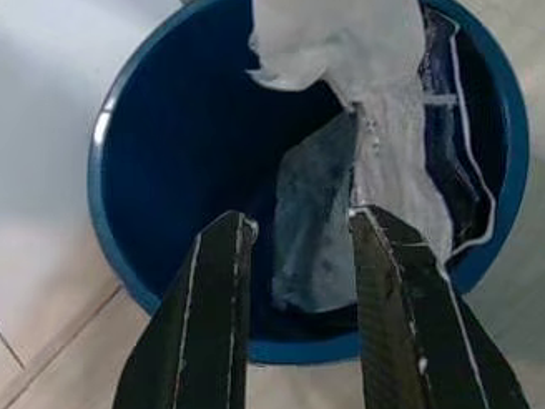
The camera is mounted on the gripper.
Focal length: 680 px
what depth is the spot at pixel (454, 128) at About 45.4 cm
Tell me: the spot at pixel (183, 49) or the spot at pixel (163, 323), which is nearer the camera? The spot at pixel (163, 323)
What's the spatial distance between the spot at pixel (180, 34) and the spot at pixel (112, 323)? About 37.8 cm
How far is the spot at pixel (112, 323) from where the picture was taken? About 77.0 cm
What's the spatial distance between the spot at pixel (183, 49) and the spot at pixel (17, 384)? About 46.0 cm
